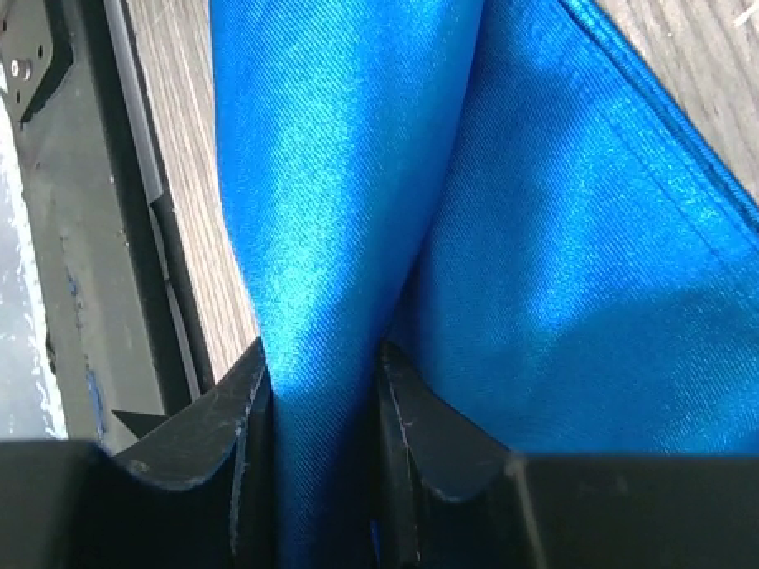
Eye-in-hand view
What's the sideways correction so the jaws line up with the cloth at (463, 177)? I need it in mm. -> Roughly 26 mm right for the cloth at (463, 177).
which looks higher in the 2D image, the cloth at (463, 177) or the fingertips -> The cloth at (463, 177) is higher in the 2D image.
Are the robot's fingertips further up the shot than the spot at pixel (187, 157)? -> No.
